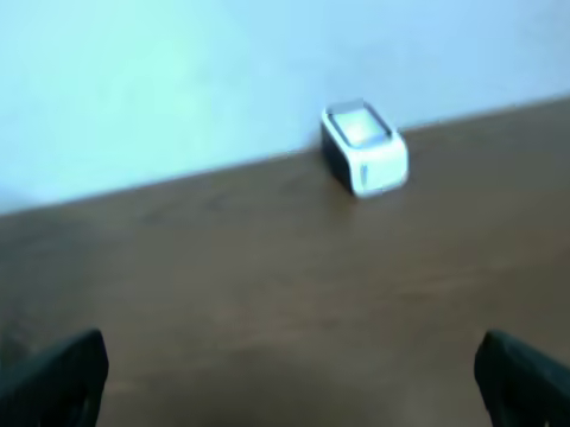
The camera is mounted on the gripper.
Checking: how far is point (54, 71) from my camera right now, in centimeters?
about 48.6 centimeters
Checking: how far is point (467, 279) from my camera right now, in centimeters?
about 39.7 centimeters
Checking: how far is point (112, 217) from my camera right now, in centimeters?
about 54.2 centimeters
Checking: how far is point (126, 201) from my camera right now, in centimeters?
about 57.3 centimeters
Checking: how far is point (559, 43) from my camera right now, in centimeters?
about 68.8 centimeters
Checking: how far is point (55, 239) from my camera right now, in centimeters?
about 51.3 centimeters
